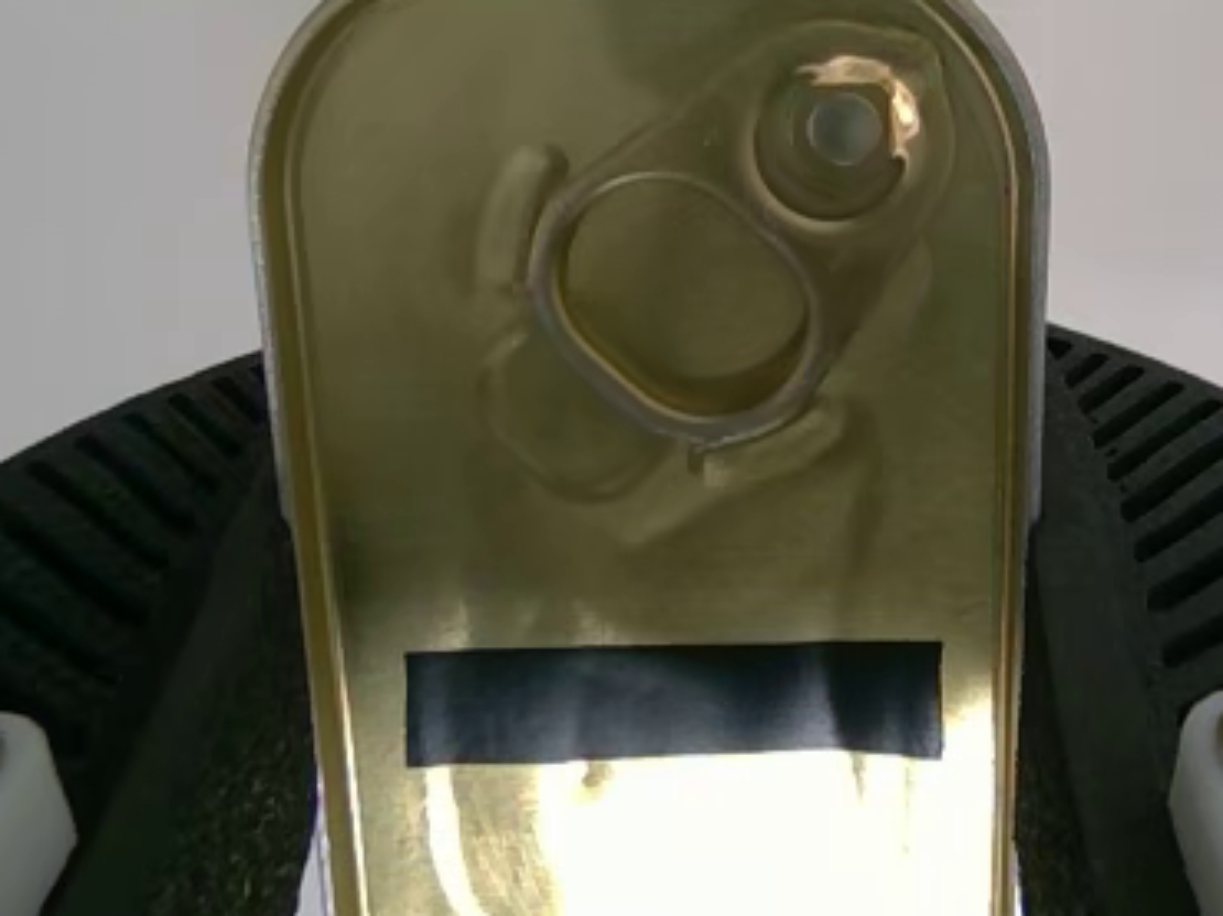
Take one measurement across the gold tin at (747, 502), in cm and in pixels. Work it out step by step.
True size ~ 5.2 cm
Edge pixels: (289, 502), (1032, 502)
Size in pixels = 1032 - 289 = 743 px
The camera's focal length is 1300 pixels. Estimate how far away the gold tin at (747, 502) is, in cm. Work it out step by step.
Distance = focal length * true size / size in pixels = 1300 * 5.2 / 743 = 9.1 cm
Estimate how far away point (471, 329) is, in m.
0.088
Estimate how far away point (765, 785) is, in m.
0.093
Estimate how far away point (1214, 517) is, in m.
0.088
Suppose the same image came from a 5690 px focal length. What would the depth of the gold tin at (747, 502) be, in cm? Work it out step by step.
Distance = focal length * true size / size in pixels = 5690 * 5.2 / 743 = 39.8 cm
